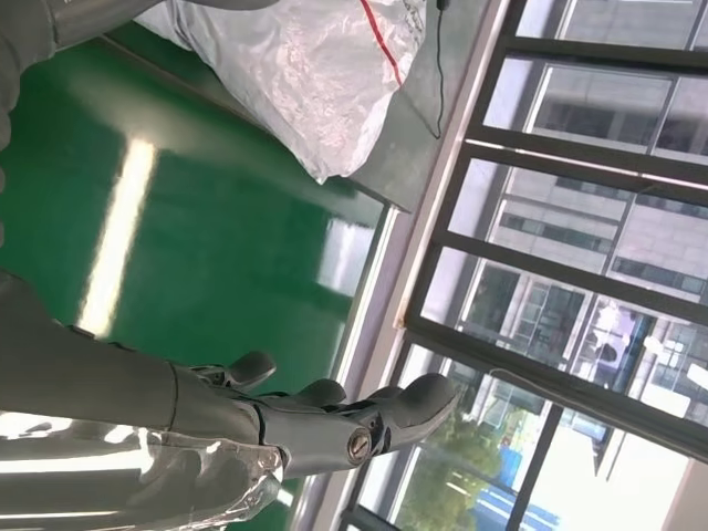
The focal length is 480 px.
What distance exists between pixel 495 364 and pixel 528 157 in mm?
1127

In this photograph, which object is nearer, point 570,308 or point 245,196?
point 245,196

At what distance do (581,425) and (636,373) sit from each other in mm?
352

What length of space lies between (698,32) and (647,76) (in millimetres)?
274

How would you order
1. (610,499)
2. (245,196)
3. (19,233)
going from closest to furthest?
(19,233) → (245,196) → (610,499)

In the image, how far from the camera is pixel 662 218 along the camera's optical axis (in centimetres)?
234.7

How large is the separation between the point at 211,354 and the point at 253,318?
0.214ft

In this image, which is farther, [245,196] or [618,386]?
[618,386]

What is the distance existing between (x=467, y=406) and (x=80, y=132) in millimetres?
2504

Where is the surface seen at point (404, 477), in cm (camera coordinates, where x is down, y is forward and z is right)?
(116.2, 260.6, 27.3)

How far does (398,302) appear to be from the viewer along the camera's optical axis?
257.2 cm

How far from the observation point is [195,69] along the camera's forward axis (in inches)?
13.45

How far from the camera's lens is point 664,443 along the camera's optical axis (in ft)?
6.996

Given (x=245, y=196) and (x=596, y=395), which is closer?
(x=245, y=196)

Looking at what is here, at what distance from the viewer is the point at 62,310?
0.328 metres

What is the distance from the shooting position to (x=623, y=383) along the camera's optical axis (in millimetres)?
2289

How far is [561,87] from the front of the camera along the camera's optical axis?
8.651 feet

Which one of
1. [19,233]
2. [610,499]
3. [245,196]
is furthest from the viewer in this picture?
[610,499]

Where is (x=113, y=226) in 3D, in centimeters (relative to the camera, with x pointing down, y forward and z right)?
(-2.9, 34.4, -17.9)

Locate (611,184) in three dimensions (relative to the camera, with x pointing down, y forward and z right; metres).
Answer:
(-0.408, 2.457, 1.288)

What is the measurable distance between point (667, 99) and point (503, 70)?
830mm

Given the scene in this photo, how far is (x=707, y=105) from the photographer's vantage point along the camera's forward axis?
2.344 m

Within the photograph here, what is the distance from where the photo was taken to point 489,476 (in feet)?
7.994
